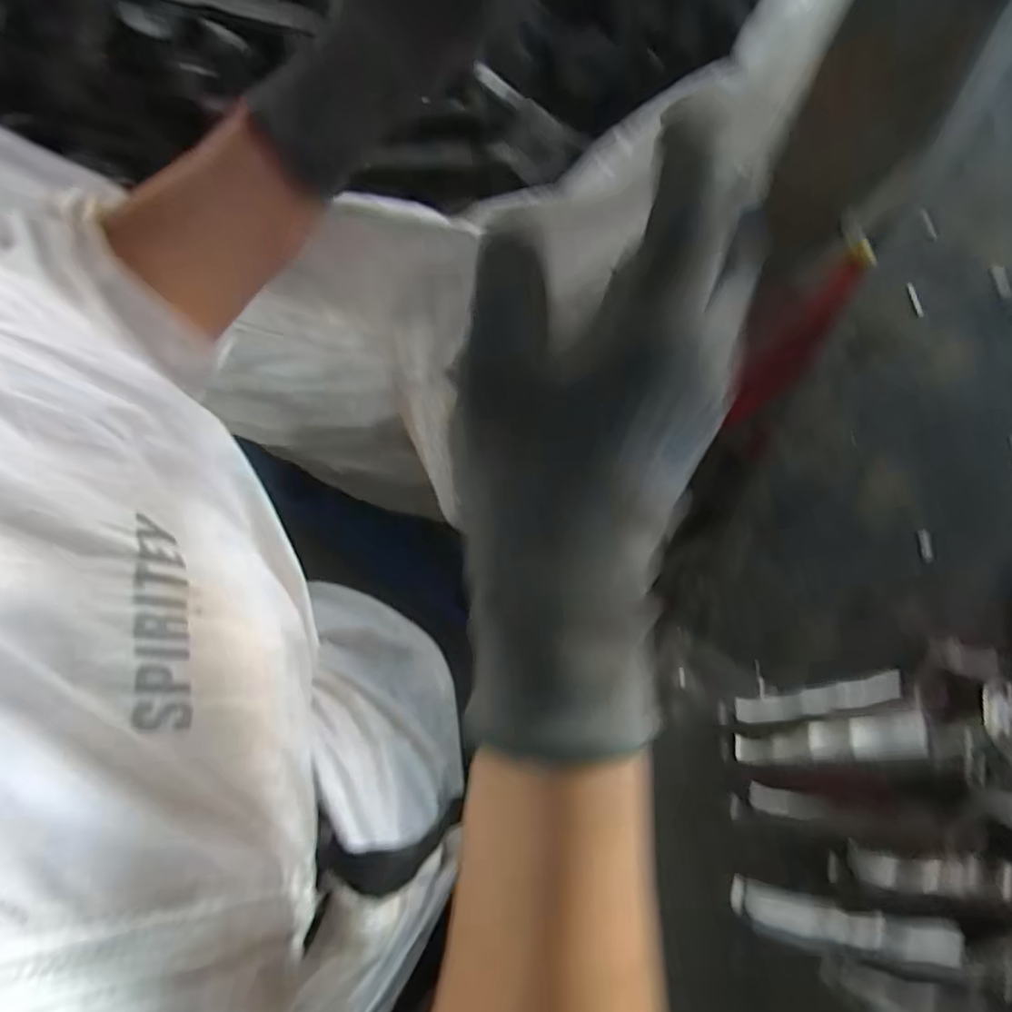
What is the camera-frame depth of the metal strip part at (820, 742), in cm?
35.4
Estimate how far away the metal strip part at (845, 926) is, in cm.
32.4
